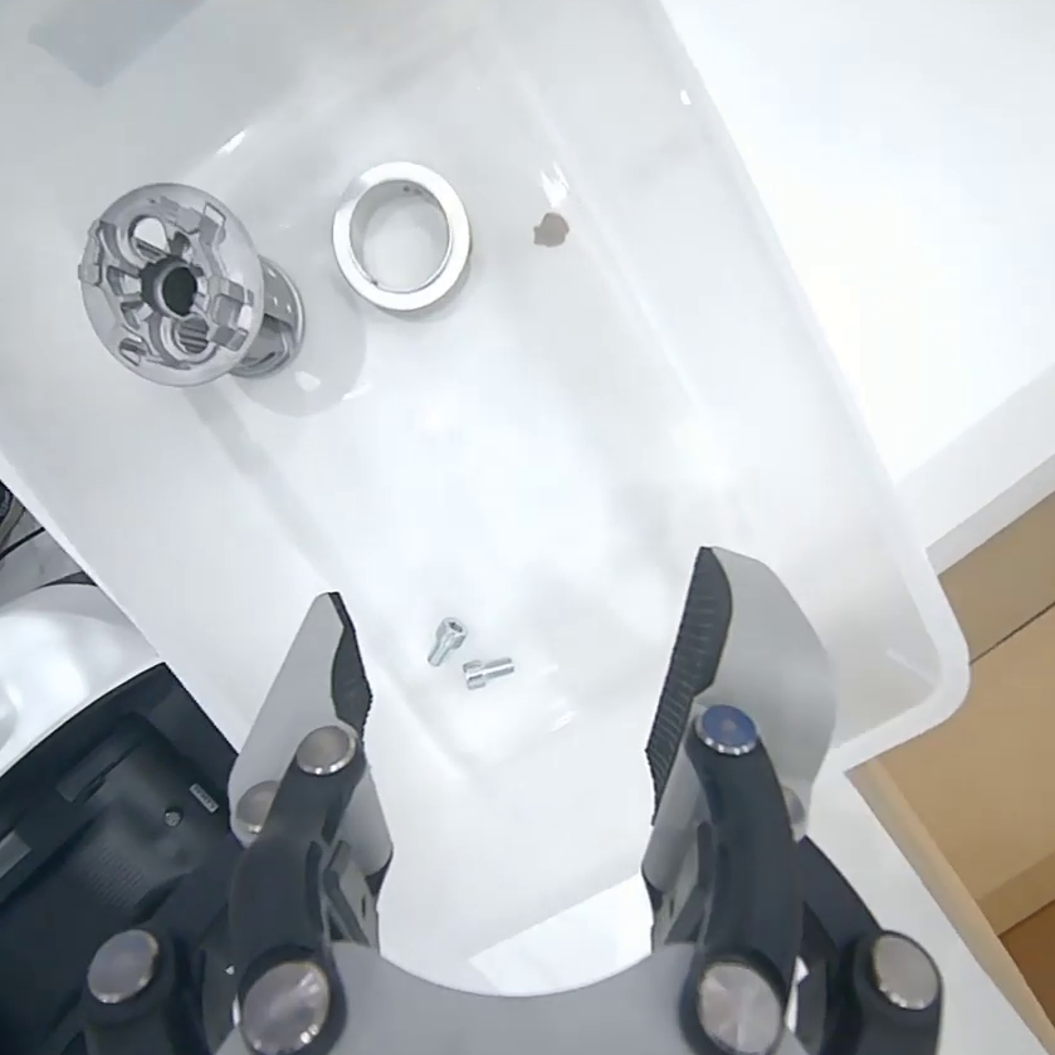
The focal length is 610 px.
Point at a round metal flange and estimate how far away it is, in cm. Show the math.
Pixel: (399, 177)
Opposite edges: (402, 162), (402, 312)
Size in the image = 312 − 162 = 150 px
Actual size ≈ 5.4 cm
Distance from the camera = focal length × actual size / size in the image = 610 × 5.4 / 150 = 22.0 cm
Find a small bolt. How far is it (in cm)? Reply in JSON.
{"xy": [449, 634], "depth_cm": 25.7}
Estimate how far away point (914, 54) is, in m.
0.215
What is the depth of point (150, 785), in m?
0.562
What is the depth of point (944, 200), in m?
0.225
